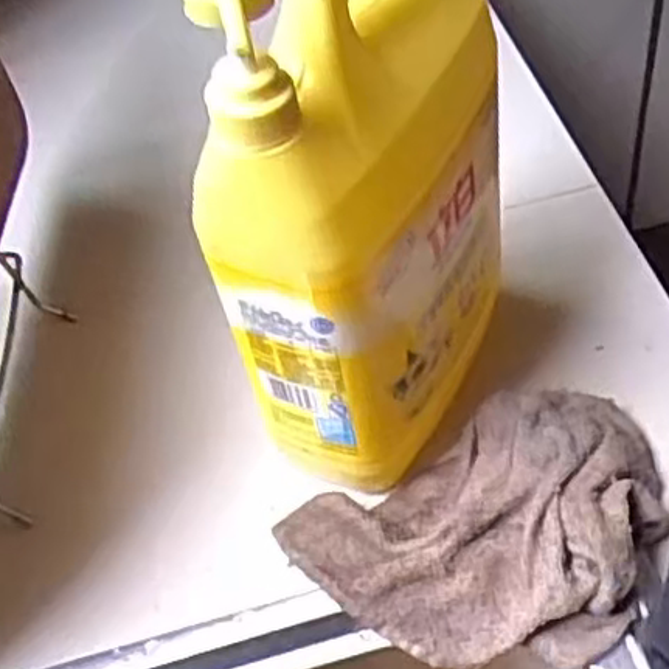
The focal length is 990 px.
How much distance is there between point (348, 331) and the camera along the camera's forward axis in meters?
0.426

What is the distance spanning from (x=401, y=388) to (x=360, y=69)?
0.156 metres

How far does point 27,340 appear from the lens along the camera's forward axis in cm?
63.5

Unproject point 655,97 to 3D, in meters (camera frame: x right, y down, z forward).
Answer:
(0.397, -0.292, 1.218)

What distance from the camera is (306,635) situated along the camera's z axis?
48.9 cm

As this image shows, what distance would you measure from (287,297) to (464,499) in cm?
16.0

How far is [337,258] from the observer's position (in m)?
0.396

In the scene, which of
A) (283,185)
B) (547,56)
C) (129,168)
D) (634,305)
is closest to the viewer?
(283,185)

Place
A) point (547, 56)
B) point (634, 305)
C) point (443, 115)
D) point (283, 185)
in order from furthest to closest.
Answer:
1. point (547, 56)
2. point (634, 305)
3. point (443, 115)
4. point (283, 185)

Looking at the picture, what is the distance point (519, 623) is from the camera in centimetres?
46.1

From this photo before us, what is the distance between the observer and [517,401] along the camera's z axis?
1.705 feet

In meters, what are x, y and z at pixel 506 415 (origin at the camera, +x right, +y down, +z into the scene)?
(0.092, 0.043, 0.517)

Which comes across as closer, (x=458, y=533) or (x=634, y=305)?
(x=458, y=533)

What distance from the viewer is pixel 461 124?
455 millimetres

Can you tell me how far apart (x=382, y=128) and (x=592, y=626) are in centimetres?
25.3

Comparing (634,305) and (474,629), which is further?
(634,305)

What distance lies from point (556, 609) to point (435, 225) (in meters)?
0.189

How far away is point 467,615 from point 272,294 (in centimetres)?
19.0

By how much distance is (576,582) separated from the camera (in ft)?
1.490

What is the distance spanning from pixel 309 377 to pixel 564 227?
275 millimetres

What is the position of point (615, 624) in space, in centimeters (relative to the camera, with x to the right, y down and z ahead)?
(13.7, 14.2, 46.2)

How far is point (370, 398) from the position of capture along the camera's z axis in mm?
466

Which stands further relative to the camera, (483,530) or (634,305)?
(634,305)
